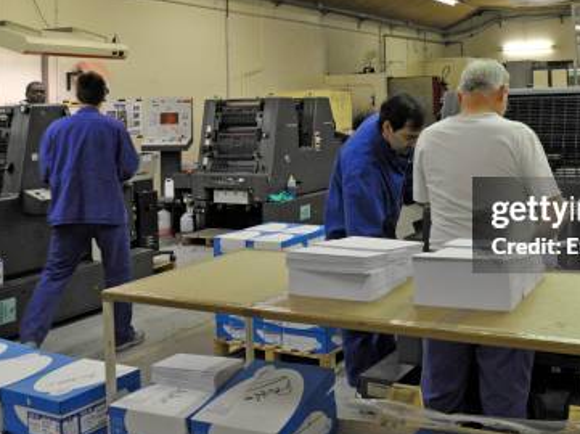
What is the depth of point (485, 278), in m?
1.768
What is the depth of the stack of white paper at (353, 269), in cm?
190.7
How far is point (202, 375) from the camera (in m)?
2.273
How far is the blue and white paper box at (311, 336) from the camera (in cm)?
360.5
